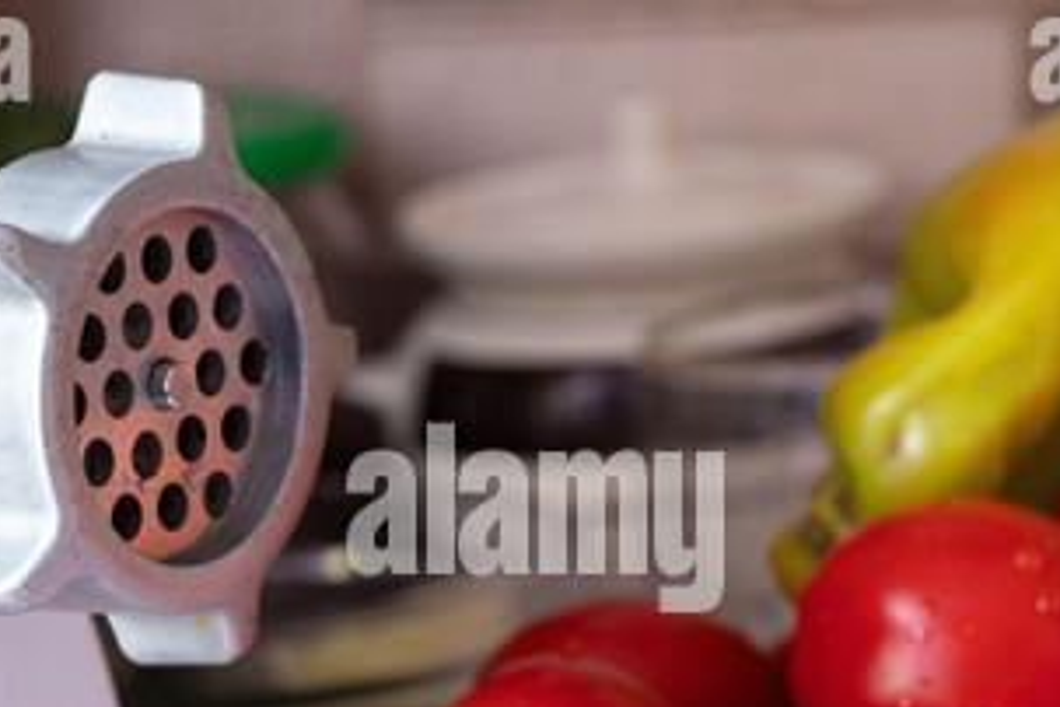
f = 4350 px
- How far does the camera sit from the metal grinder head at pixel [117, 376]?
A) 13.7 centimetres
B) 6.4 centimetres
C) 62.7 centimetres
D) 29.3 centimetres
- C) 62.7 centimetres
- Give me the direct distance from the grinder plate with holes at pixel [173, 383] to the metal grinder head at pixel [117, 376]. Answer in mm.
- 11 millimetres.
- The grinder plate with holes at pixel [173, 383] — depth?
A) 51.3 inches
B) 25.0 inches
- B) 25.0 inches
